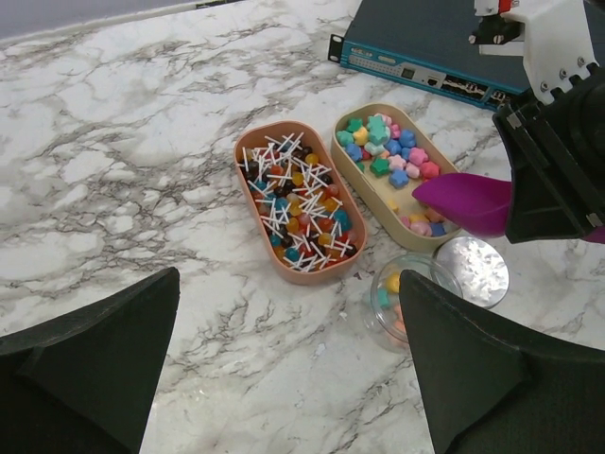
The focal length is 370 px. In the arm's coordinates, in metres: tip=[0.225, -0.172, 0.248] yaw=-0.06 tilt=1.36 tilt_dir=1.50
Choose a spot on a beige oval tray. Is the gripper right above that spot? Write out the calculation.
Beige oval tray: at (252, 139)
Where the gripper would land: (284, 366)
Gap right in the picture ≈ -0.044 m
Gap up in the picture ≈ 0.243 m
Picture right, in the arm's axes = (cos(yaw), sin(yaw)) = (cos(-0.06), sin(-0.06)) = (0.998, -0.060)
Picture up, in the arm's axes = (-sin(yaw), cos(yaw)) = (0.060, 0.998)
Move = gap right × picture right + gap up × picture up = -0.044 × (0.998, -0.060) + 0.243 × (0.060, 0.998) = (-0.029, 0.245) m
Target = tip + move = (0.225, -0.172) + (-0.029, 0.245) = (0.196, 0.073) m
Length of the move = √((-0.029)² + 0.245²) = 0.247 m
Lined up (within 0.02 m)? 0.247 ≥ 0.02, so no
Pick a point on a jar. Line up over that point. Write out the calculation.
Jar: at (381, 311)
Where the gripper would land: (284, 366)
Gap right in the picture ≈ 0.096 m
Gap up in the picture ≈ 0.052 m
Picture right, in the arm's axes = (cos(yaw), sin(yaw)) = (cos(-0.06), sin(-0.06)) = (0.998, -0.060)
Picture up, in the arm's axes = (-sin(yaw), cos(yaw)) = (0.060, 0.998)
Move = gap right × picture right + gap up × picture up = 0.096 × (0.998, -0.060) + 0.052 × (0.060, 0.998) = (0.099, 0.046) m
Target = tip + move = (0.225, -0.172) + (0.099, 0.046) = (0.324, -0.126) m
Length of the move = √(0.099² + 0.046²) = 0.109 m
Already lined up (within 0.02 m)? 0.109 ≥ 0.02, so no
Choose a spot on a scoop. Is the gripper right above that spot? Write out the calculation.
Scoop: at (474, 200)
Where the gripper would land: (284, 366)
Gap right in the picture ≈ 0.169 m
Gap up in the picture ≈ 0.131 m
Picture right, in the arm's axes = (cos(yaw), sin(yaw)) = (cos(-0.06), sin(-0.06)) = (0.998, -0.060)
Picture up, in the arm's axes = (-sin(yaw), cos(yaw)) = (0.060, 0.998)
Move = gap right × picture right + gap up × picture up = 0.169 × (0.998, -0.060) + 0.131 × (0.060, 0.998) = (0.177, 0.121) m
Target = tip + move = (0.225, -0.172) + (0.177, 0.121) = (0.402, -0.051) m
Length of the move = √(0.177² + 0.121²) = 0.214 m
Lined up (within 0.02 m)? 0.214 ≥ 0.02, so no
